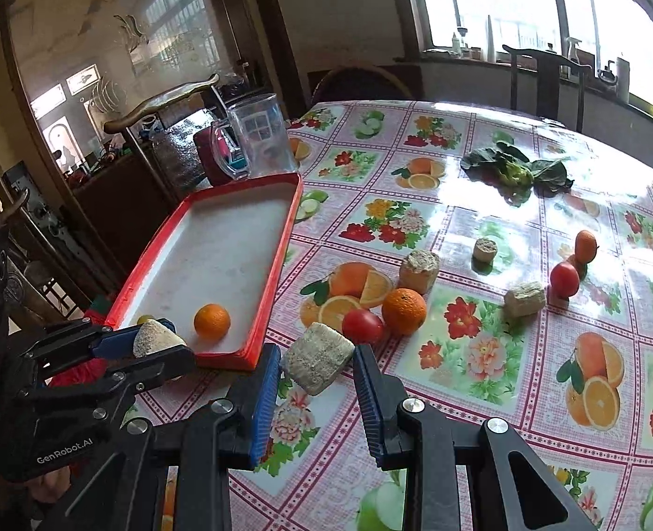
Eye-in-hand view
Input: the depth at the surface at (552,285), in metres? Reply in plain English.
Output: Estimated at 0.211 metres.
Input: From where this photo was taken, how far away is the surface at (334,82), in metres? Reply in plain English.
Output: Somewhere near 1.641 metres.
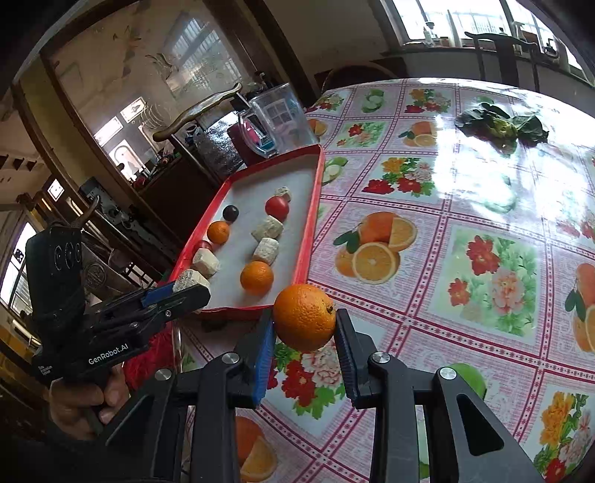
Input: the depth at the surface at (261,341), in metres? Reply in plain English.
Output: Estimated at 0.092 metres.
Input: From where this photo was taken, how far away is the surface at (378,273), in metres? Reply in plain English.
Output: Somewhere near 0.197 metres.
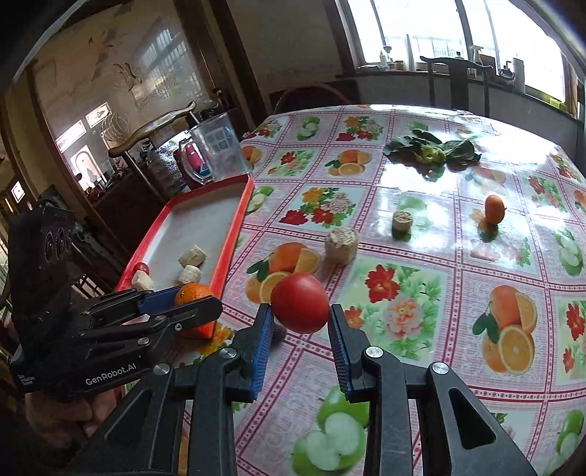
Input: the depth at the surface at (289,155), in metres? Reply in plain English.
Output: Estimated at 0.451 metres.
Input: From where this photo was taken, how far away is the surface at (431,400), in metres? Reply in plain English.
Output: Somewhere near 0.052 metres.
